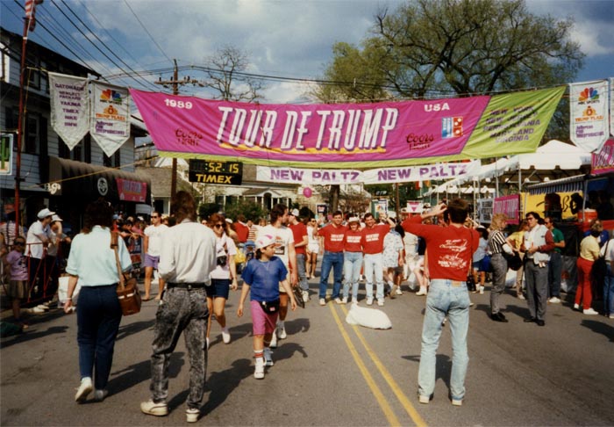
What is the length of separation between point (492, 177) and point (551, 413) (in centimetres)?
1579

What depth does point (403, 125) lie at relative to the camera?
12.1m

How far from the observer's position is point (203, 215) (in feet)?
149

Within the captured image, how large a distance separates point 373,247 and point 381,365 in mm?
5668

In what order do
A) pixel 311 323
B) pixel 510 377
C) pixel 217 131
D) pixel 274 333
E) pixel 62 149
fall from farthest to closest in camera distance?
1. pixel 62 149
2. pixel 217 131
3. pixel 311 323
4. pixel 274 333
5. pixel 510 377

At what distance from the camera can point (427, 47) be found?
39.0m

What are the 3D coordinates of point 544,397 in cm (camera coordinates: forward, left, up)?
(564, -255, -197)

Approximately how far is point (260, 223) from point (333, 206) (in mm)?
17475

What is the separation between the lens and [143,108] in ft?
38.9

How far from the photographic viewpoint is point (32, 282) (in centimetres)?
1125

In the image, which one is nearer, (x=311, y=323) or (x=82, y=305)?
(x=82, y=305)

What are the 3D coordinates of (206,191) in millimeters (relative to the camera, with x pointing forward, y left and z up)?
(56938, 10875, 2422)

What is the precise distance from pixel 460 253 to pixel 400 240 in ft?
28.9

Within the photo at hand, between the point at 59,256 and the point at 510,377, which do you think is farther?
the point at 59,256

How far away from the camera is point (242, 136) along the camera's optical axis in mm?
12148

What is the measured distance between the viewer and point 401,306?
1237 cm

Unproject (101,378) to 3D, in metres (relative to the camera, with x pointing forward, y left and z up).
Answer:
(5.47, 2.14, -1.71)

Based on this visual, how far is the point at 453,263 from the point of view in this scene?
539cm

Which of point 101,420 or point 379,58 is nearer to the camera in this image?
point 101,420

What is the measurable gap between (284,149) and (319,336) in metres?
5.00

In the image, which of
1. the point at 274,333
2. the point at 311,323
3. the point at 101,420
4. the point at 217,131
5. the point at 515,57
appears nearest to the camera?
the point at 101,420

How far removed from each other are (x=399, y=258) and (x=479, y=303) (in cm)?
240

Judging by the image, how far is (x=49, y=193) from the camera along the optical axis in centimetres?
2427
